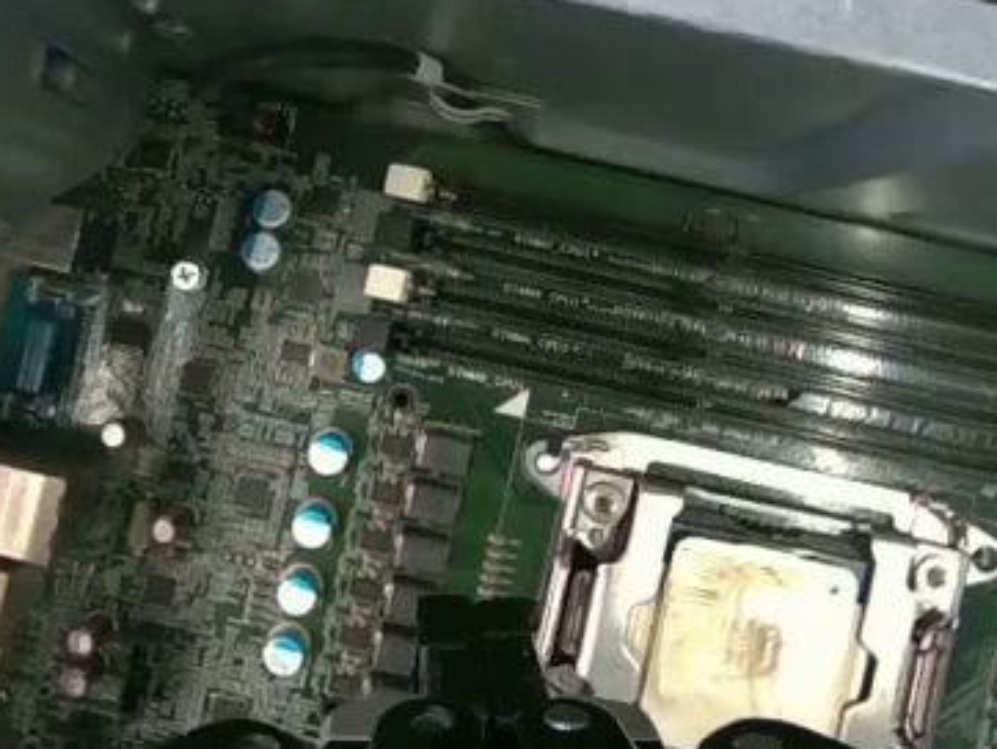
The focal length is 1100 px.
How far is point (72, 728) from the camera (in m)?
0.23
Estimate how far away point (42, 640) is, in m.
0.23
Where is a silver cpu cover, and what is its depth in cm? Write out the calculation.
Position in the image: (728, 587)
Endpoints: (553, 568), (946, 654)
Apparent span = √((946 − 553)² + (654 − 568)²) = 402 px
True span ≈ 8.2 cm
Depth = focal length × true span / apparent span = 1100 × 8.2 / 402 = 22.4 cm
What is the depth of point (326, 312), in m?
0.23
